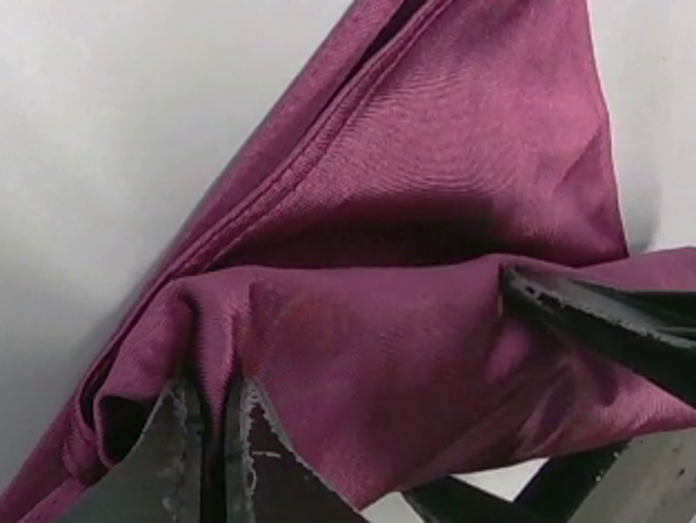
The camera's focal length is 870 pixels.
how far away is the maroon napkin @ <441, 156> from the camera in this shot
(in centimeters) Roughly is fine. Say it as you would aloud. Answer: nineteen centimetres
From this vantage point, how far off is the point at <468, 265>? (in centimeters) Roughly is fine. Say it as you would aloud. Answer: twenty-one centimetres
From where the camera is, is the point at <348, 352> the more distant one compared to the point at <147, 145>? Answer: yep
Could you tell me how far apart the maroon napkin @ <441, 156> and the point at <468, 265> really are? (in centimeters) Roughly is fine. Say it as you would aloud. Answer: three centimetres
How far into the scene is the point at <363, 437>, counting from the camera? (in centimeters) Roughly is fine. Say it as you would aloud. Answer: eighteen centimetres
